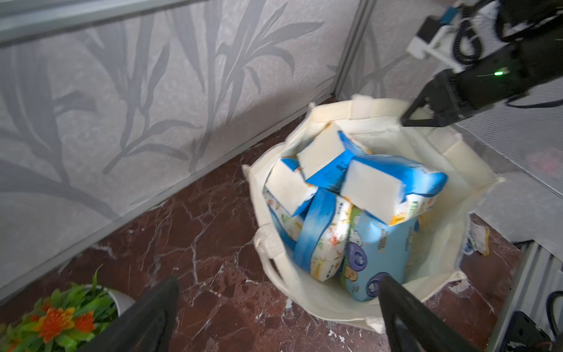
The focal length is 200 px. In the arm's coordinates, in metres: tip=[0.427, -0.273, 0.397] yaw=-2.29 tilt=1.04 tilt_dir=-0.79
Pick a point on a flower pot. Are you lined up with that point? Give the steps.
Flower pot: at (60, 317)
Going straight down, the gripper lands at: (261, 304)
Error right in the picture ≈ -0.238 m
Error up in the picture ≈ -0.015 m
Picture right, in the arm's axes = (cos(yaw), sin(yaw)) = (cos(-2.29), sin(-2.29)) = (-0.659, -0.752)
Picture up, in the arm's axes = (-sin(yaw), cos(yaw)) = (0.752, -0.659)
Move = error right · picture right + error up · picture up = -0.238 · (-0.659, -0.752) + (-0.015) · (0.752, -0.659) = (0.146, 0.189) m
Goal = tip + move = (0.427, -0.273) + (0.146, 0.189) = (0.573, -0.084) m
Length of the move = √(0.146² + 0.189²) = 0.239 m
Lined up (within 0.02 m)? 0.239 ≥ 0.02, so no
